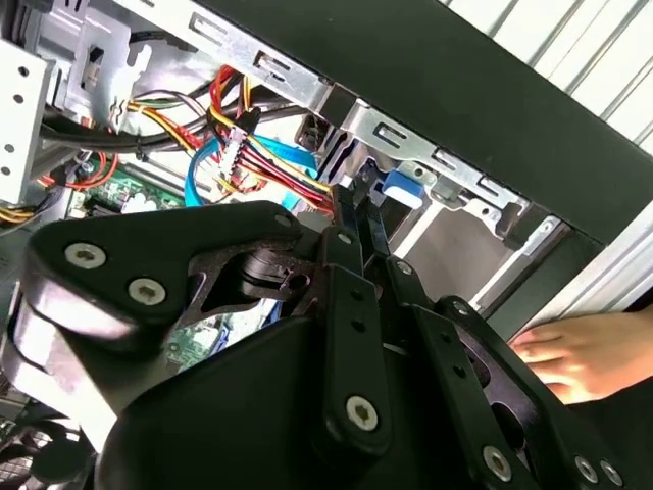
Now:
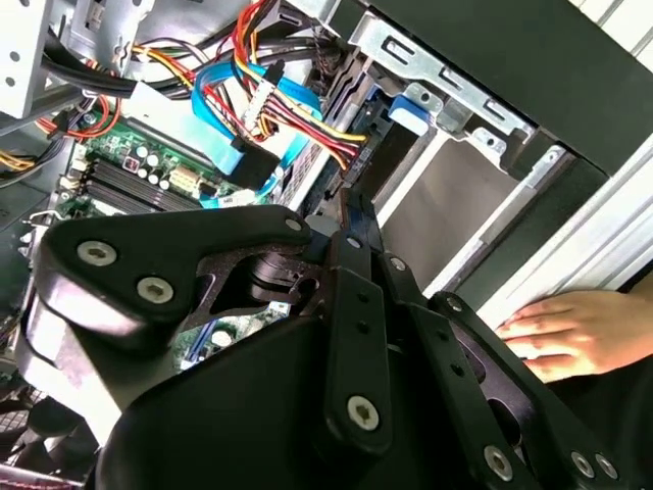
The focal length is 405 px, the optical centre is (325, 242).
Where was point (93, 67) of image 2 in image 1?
[89, 126]
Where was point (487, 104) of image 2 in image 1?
[480, 181]
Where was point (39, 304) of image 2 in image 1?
on the gripper
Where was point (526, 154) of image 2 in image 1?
[522, 225]
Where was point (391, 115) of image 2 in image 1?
[385, 191]
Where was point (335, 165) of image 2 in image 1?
hidden
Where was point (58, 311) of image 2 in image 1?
on the gripper
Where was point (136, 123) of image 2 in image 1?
[134, 168]
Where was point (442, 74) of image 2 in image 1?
[434, 155]
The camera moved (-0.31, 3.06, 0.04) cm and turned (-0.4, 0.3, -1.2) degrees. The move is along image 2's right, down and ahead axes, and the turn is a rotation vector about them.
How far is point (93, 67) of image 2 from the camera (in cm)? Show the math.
Same point in image 1: (89, 126)
Lens distortion: small
With the camera's turn undone = (89, 126) rotated by (0.4, -0.3, 1.2) degrees = (88, 118)
Disparity in y = 118 - 67 = 51 px
Pixels from centre = 118 - 242 = -124 px
Depth = (focal length * move down - pixels from centre * move ahead) / disparity = (405 * 3.06 - (-124) * 0.04) / 51 = (1239.3 - (-4.96)) / 51 = 1244.26 / 51 = 24.4 cm
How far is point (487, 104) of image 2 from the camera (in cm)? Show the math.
Same point in image 1: (480, 181)
Lens distortion: small
With the camera's turn undone = (480, 181) rotated by (0.4, -0.3, 1.2) degrees = (479, 181)
Disparity in y = 181 - 104 = 77 px
Pixels from centre = 181 - 242 = -61 px
Depth = (focal length * move down - pixels from centre * move ahead) / disparity = (405 * 3.06 - (-61) * 0.04) / 77 = (1239.3 - (-2.44)) / 77 = 1241.74 / 77 = 16.1 cm
